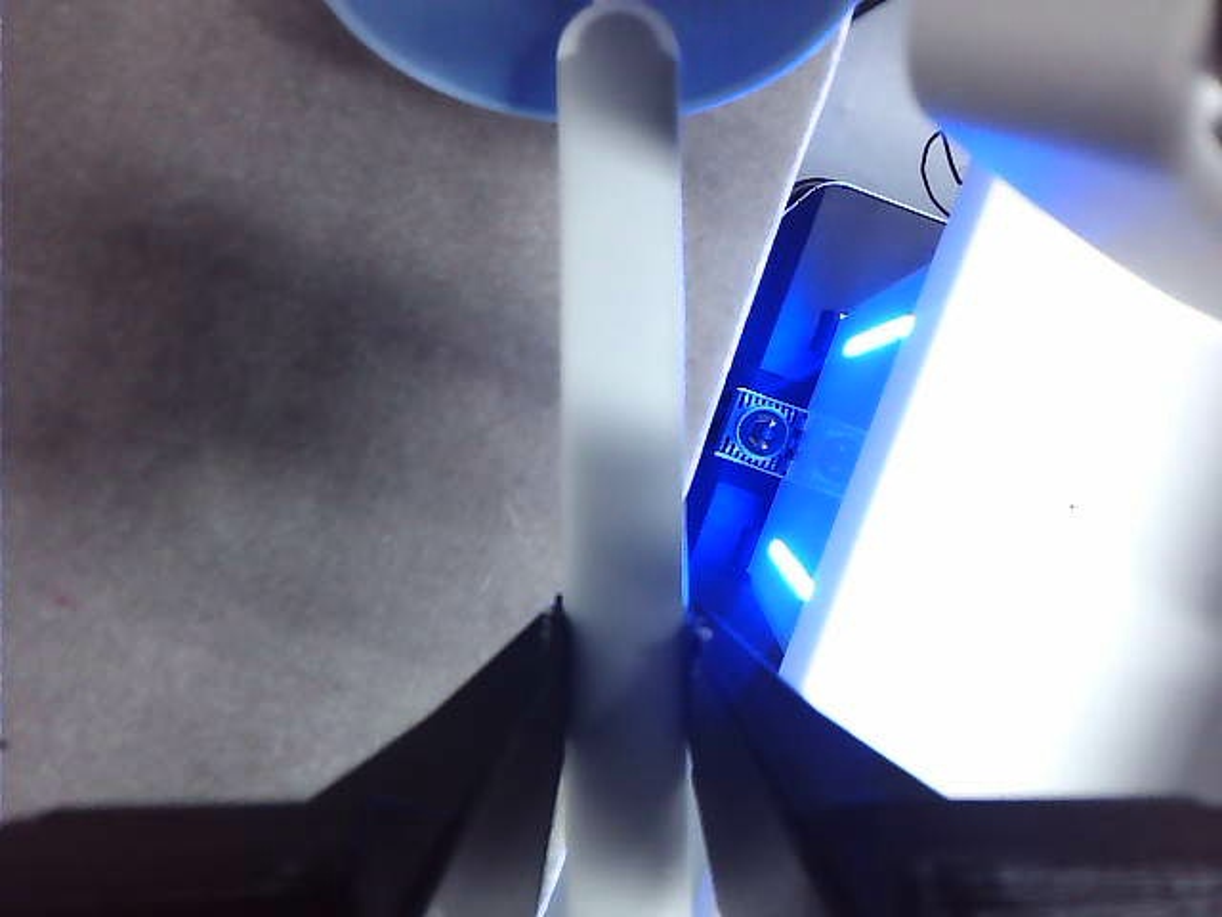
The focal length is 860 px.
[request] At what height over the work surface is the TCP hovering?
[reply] I'd estimate 10.7 centimetres.
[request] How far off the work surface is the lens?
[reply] It's 23.7 centimetres up.
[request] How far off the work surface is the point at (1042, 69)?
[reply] Its height is 7.6 centimetres.
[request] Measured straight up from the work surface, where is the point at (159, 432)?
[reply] Its height is 0.0 centimetres.
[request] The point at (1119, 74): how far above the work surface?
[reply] Its height is 8.8 centimetres.
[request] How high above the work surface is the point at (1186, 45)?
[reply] Its height is 9.5 centimetres.
